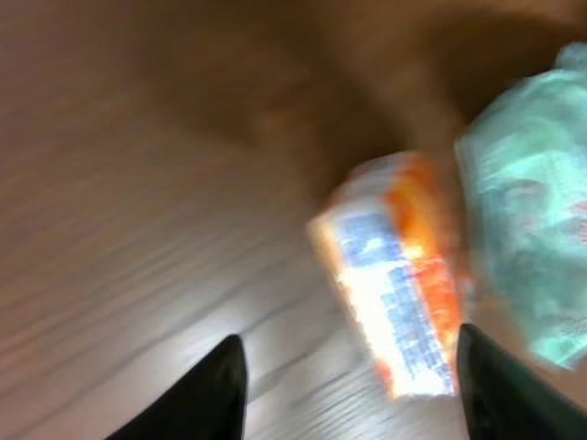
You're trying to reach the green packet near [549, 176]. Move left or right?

right

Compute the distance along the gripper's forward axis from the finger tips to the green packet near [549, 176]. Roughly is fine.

2in

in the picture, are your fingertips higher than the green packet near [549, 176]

no

